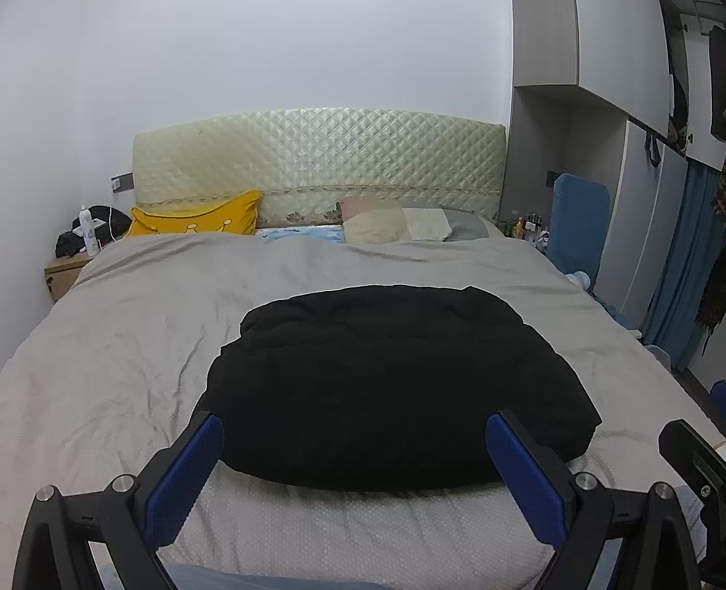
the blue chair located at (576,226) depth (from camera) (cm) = 111
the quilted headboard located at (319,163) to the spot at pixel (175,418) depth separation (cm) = 87
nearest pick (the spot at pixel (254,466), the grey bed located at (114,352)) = spot at pixel (254,466)
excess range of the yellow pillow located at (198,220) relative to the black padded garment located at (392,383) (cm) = 82
